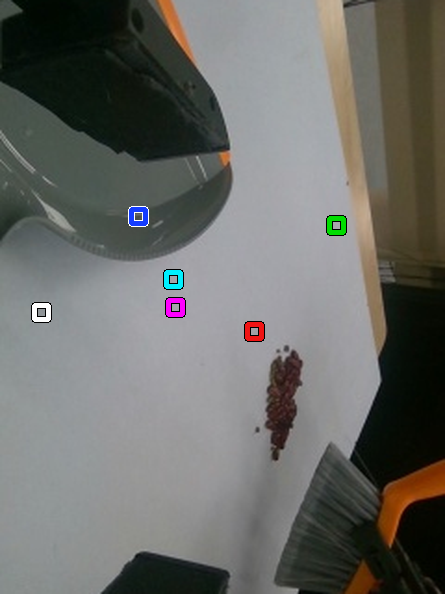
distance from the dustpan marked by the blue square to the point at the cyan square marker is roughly 4.9 cm
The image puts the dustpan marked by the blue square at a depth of 22.1 cm.
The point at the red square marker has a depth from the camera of 34.1 cm.
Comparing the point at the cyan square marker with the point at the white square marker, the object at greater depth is the point at the cyan square marker.
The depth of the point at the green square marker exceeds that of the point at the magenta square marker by 18.9 cm.
